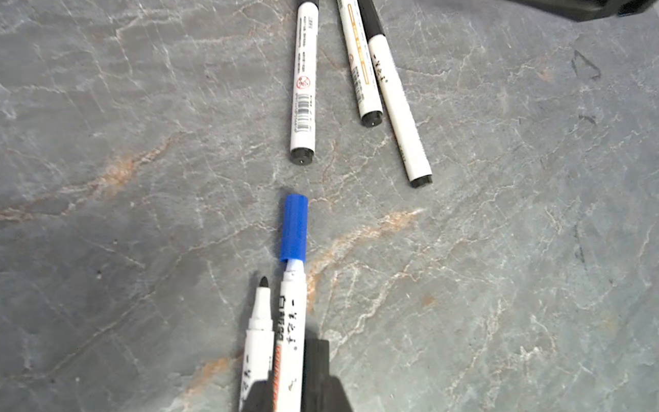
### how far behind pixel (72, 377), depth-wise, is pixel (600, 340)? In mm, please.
160 mm

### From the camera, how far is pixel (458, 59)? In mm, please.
301 mm

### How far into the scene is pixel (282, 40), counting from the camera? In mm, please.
224 mm

